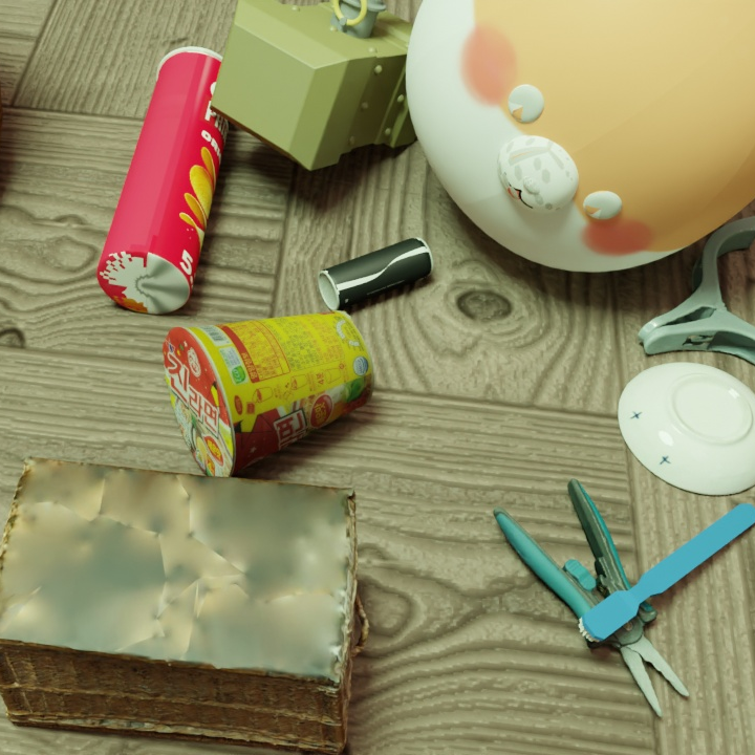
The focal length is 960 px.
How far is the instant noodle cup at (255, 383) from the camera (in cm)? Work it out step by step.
Opposite edges: (165, 375), (374, 375)
Physical size across the line of sight ≈ 13.3 cm
Size in pixels = 374 - 165 = 209 px
Depth = focal length × physical size / size in pixels = 960 × 13.3 / 209 = 61.1 cm
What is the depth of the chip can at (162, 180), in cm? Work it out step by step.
Opposite edges: (205, 49), (135, 311)
Physical size across the line of sight ≈ 20.7 cm
Size in pixels = √((205 - 135)² + (311 - 49)²) = 271 px
Depth = focal length × physical size / size in pixels = 960 × 20.7 / 271 = 73.3 cm
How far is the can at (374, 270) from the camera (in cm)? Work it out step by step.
Opposite edges: (319, 293), (430, 252)
Physical size across the line of sight ≈ 8.7 cm
Size in pixels = √((430 - 319)² + (293 - 252)²) = 118 px
Depth = focal length × physical size / size in pixels = 960 × 8.7 / 118 = 70.8 cm
